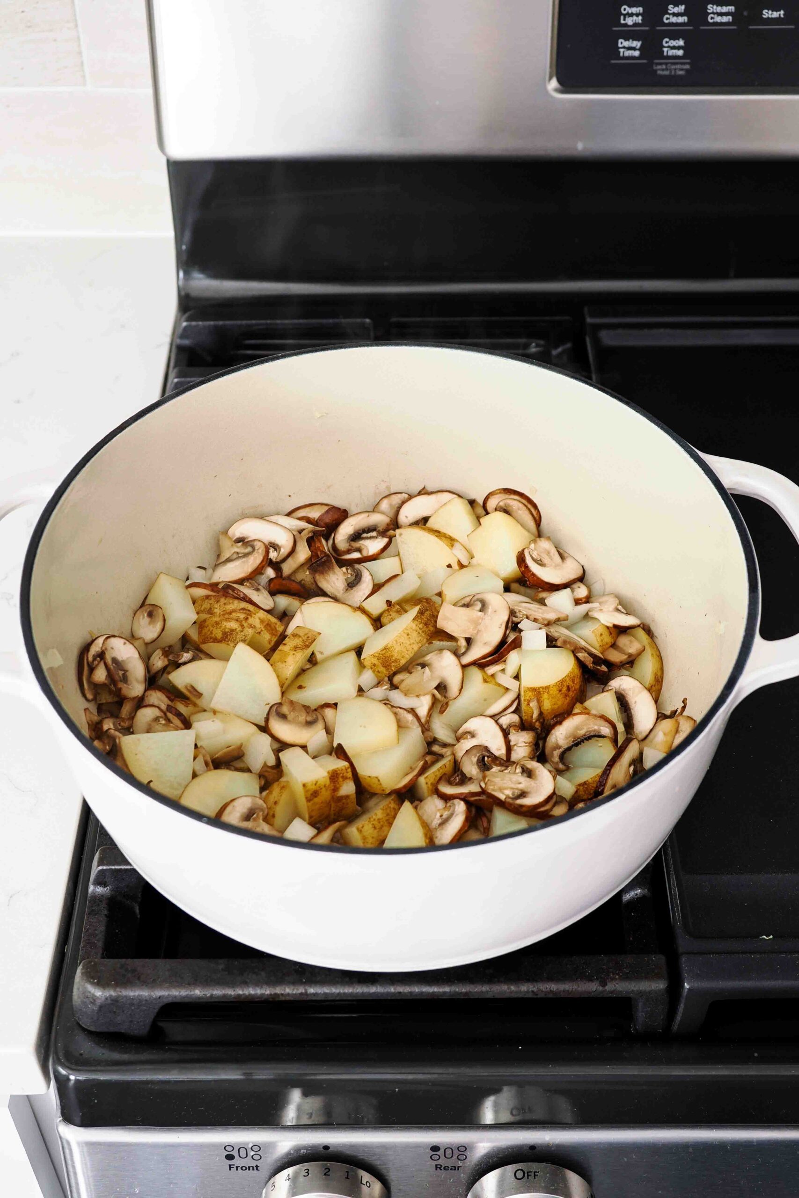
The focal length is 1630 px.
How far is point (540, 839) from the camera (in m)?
0.562
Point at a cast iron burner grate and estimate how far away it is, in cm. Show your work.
Location: (245, 979)
Edge pixels: (78, 965), (663, 979)
Size in pixels = √((663 − 78)² + (979 − 965)²) = 585 px
Real size ≈ 23.2 cm
Depth = focal length × real size / size in pixels = 1630 × 23.2 / 585 = 64.6 cm
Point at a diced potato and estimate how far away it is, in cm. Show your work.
Location: (307, 785)
Edge pixels: (291, 748), (324, 823)
Size in pixels = √((324 − 291)² + (823 − 748)²) = 82 px
Real size ≈ 3.4 cm
Depth = focal length × real size / size in pixels = 1630 × 3.4 / 82 = 67.6 cm
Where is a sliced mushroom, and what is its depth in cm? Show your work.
Location: (487, 625)
Edge pixels: (476, 664), (494, 592)
Size in pixels = √((494 − 476)² + (664 − 592)²) = 74 px
Real size ≈ 3.5 cm
Depth = focal length × real size / size in pixels = 1630 × 3.5 / 74 = 77.1 cm
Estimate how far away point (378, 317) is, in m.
0.962
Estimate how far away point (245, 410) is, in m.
0.782
